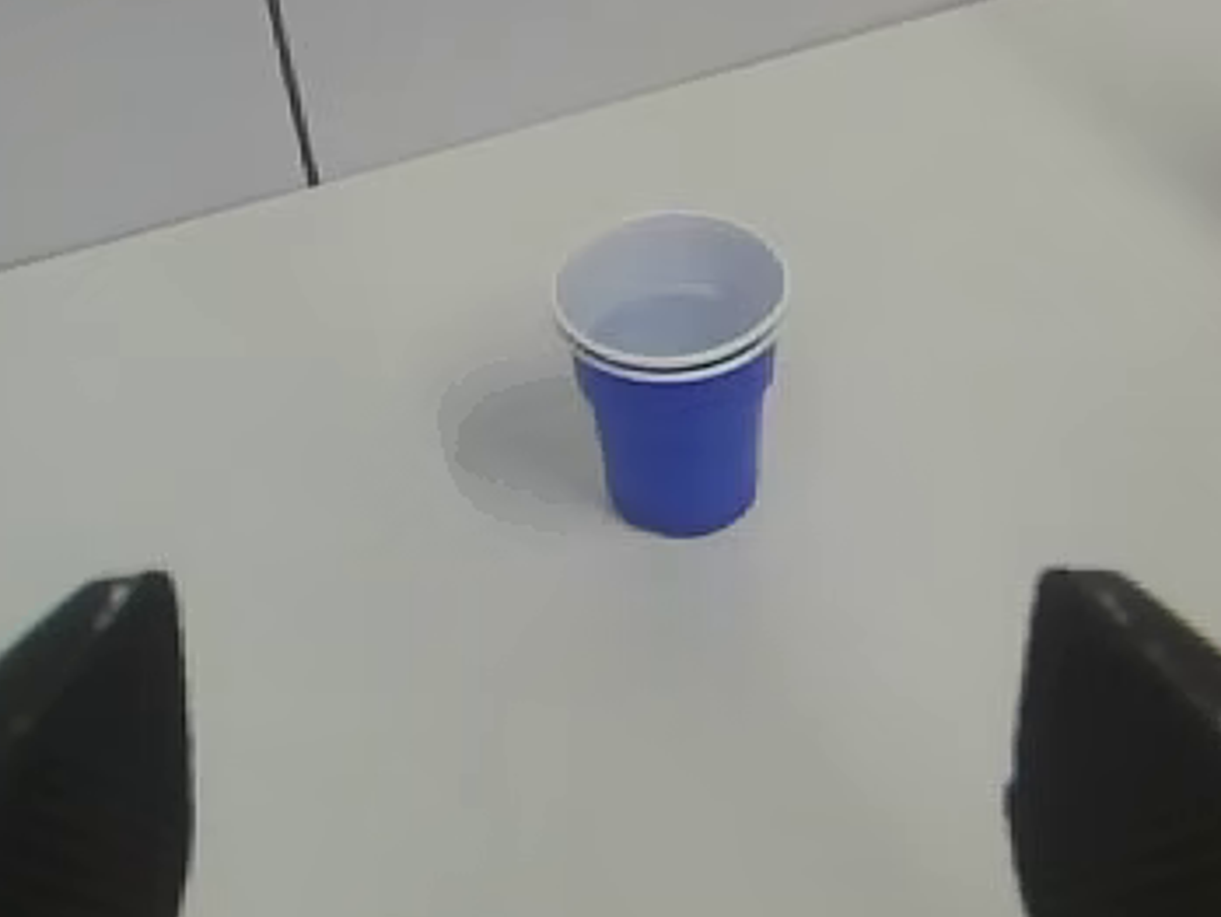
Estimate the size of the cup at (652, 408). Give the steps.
True span ≈ 10.0 cm
Edge pixels: (635, 523), (682, 215)
Span in pixels = √((682 - 635)² + (523 - 215)²) = 312 px
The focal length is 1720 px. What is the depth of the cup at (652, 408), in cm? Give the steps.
Distance from the camera = focal length × true span / span in pixels = 1720 × 10.0 / 312 = 55.1 cm
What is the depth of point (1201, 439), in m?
0.570
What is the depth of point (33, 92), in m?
0.659
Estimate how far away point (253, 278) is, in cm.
68.3
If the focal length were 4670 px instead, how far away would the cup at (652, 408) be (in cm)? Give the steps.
Distance from the camera = focal length × true span / span in pixels = 4670 × 10.0 / 312 = 149.7 cm
